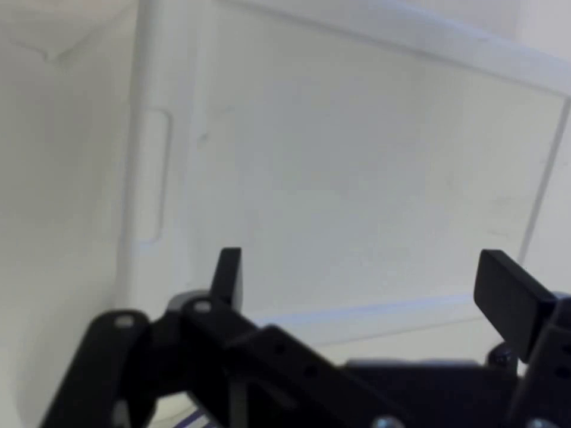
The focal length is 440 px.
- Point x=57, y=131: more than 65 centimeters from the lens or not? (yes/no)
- no
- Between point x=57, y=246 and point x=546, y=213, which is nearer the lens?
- point x=57, y=246
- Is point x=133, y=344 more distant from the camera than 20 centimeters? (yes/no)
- no
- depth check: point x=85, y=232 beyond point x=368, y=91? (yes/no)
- no
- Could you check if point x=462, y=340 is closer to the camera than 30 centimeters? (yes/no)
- no
